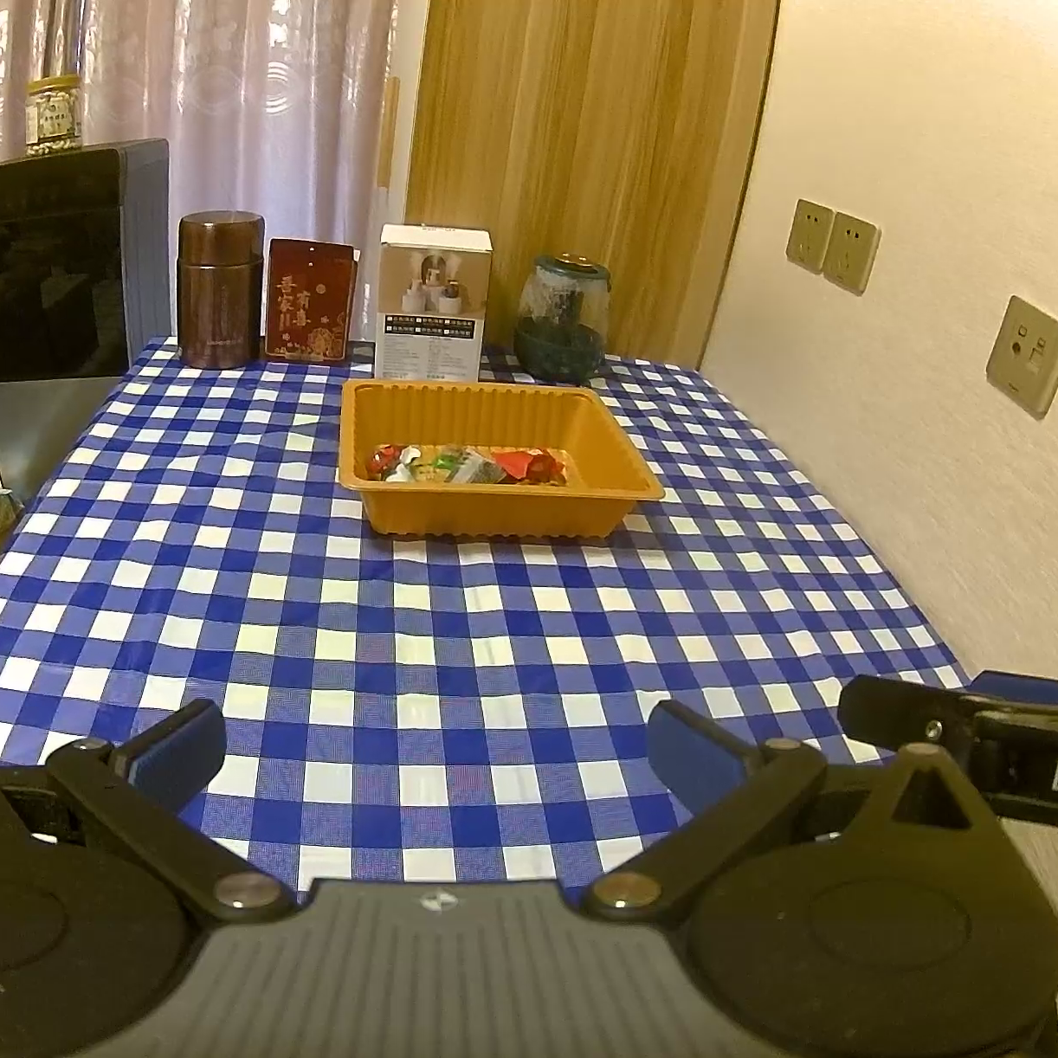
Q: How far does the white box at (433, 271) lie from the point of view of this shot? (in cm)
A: 73.0
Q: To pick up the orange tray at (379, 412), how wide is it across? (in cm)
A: 27.7
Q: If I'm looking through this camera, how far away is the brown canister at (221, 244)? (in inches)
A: 27.7
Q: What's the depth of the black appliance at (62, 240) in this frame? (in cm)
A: 80.2
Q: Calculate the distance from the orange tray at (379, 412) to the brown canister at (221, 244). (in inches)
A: 12.3
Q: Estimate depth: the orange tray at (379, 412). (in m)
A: 0.670
